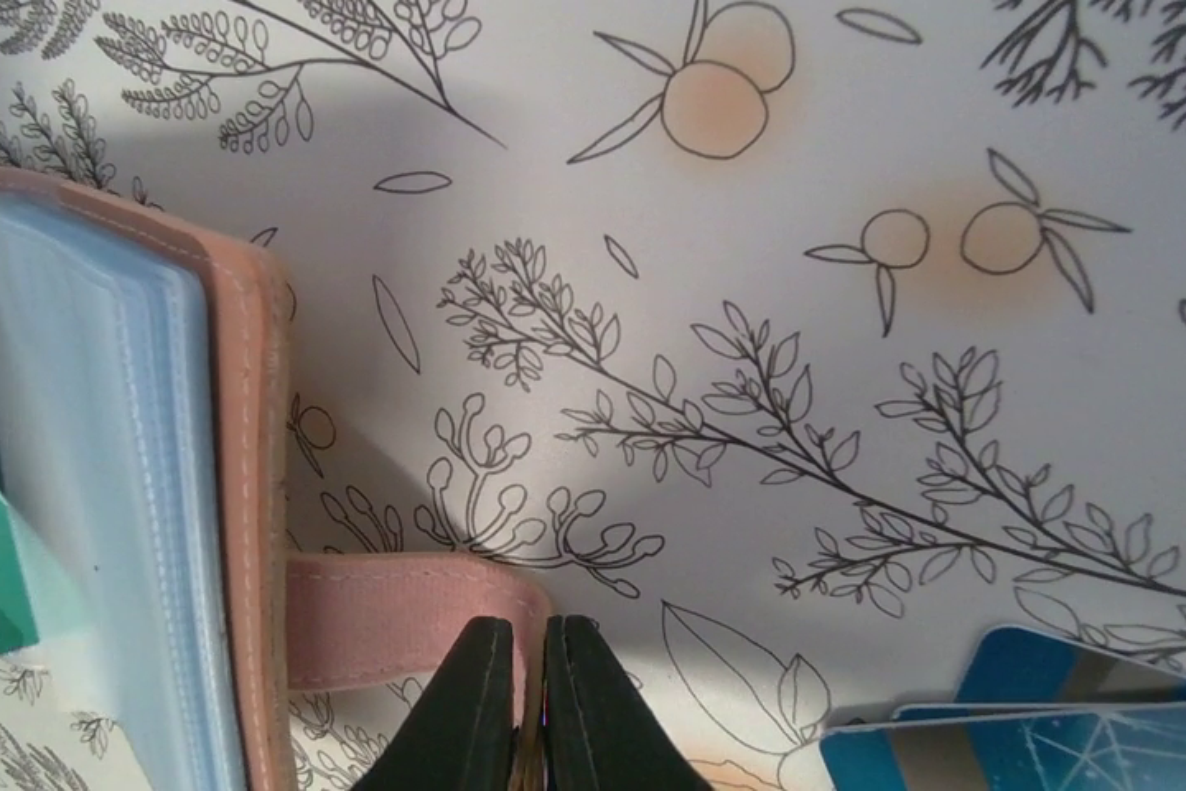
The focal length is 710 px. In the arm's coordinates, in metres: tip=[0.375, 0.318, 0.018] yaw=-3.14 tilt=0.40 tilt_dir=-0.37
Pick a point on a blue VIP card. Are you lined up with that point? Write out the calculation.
Blue VIP card: at (1111, 748)
Where the gripper would land: (546, 642)
Gap right in the image ≈ 0.064 m
Gap up in the image ≈ 0.001 m
Image right, in the arm's axes = (cos(yaw), sin(yaw)) = (cos(-3.14), sin(-3.14)) = (-1.000, -0.002)
Image up, in the arm's axes = (-sin(yaw), cos(yaw)) = (0.002, -1.000)
Move = gap right · image right + gap up · image up = 0.064 · (-1.000, -0.002) + 0.001 · (0.002, -1.000) = (-0.064, -0.001) m
New position = tip + move = (0.375, 0.318) + (-0.064, -0.001) = (0.311, 0.317) m
Distance to move = √((-0.064)² + (-0.001)²) = 0.064 m
Lined up (within 0.02 m)? 0.064 ≥ 0.02, so no
